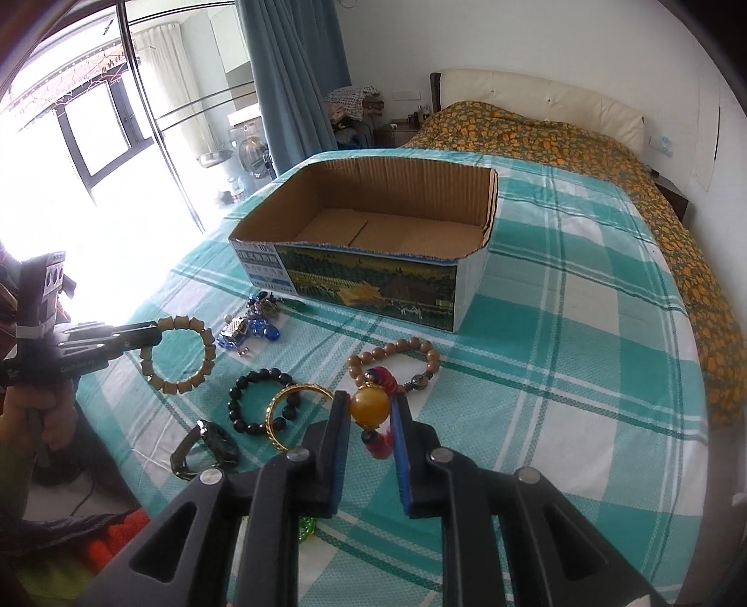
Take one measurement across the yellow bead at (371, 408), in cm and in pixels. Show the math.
Physical size ≈ 1.7 cm
Edges: (355, 392), (384, 420)
Size in pixels = sqrt((384 - 355)^2 + (420 - 392)^2) = 40 px
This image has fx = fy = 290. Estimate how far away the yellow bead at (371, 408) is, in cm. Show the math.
Distance from the camera = focal length * physical size / size in pixels = 290 * 1.7 / 40 = 12.3 cm
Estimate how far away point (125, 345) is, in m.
0.187
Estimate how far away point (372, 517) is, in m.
0.173
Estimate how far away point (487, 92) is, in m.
1.465
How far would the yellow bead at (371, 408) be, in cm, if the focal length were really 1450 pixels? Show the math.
Distance from the camera = focal length * physical size / size in pixels = 1450 * 1.7 / 40 = 61.6 cm
